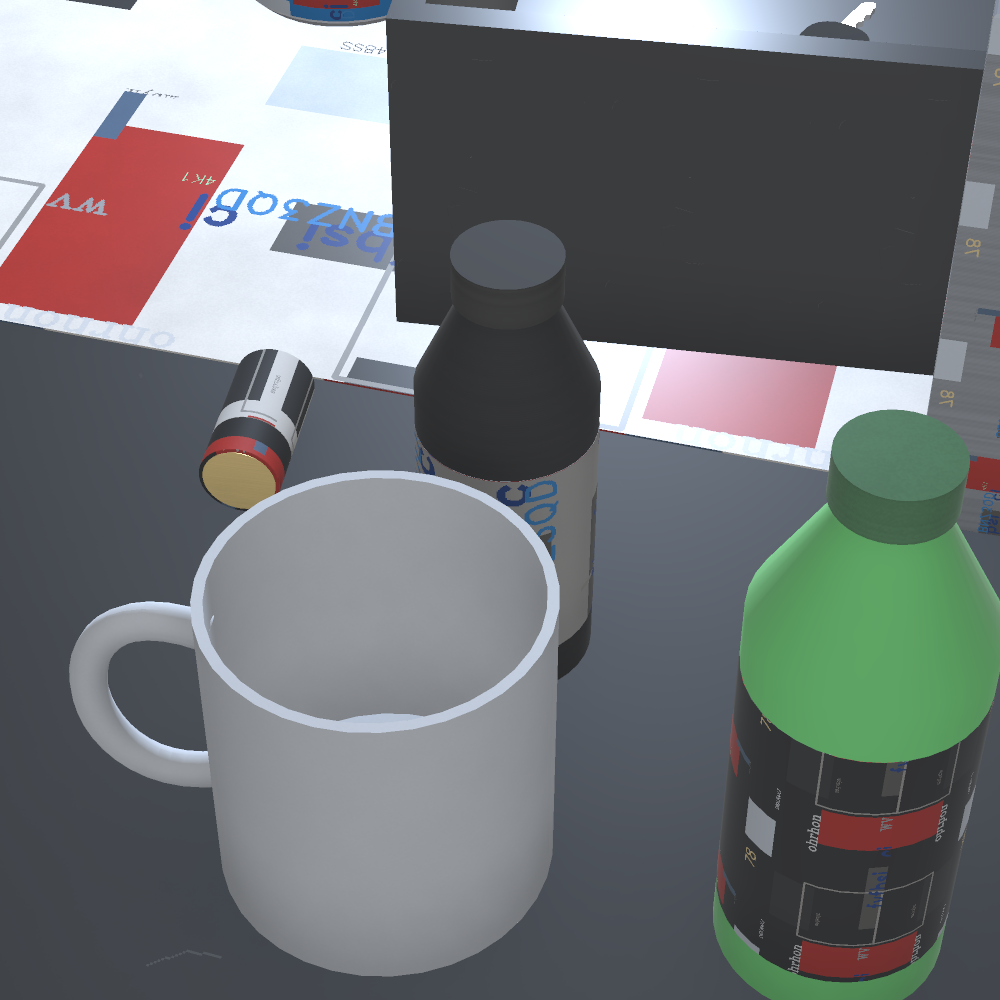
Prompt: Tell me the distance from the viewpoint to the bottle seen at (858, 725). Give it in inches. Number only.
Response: 20.9

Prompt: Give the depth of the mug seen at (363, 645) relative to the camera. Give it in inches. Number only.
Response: 25.8

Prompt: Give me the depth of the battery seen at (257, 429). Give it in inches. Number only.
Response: 28.9

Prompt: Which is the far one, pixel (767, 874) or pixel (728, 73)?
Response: pixel (728, 73)

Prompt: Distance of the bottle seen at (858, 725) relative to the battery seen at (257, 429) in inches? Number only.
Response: 10.5

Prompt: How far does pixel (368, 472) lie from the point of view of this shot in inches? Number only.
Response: 24.2

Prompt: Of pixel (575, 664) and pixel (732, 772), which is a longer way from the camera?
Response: pixel (575, 664)

